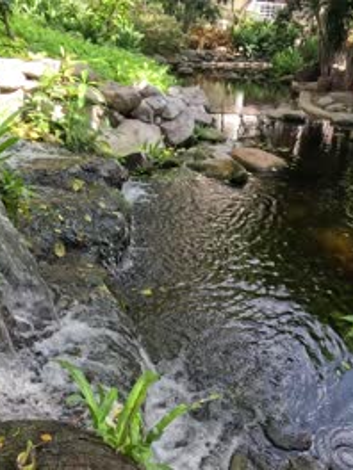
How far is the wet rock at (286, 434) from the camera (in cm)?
345.7
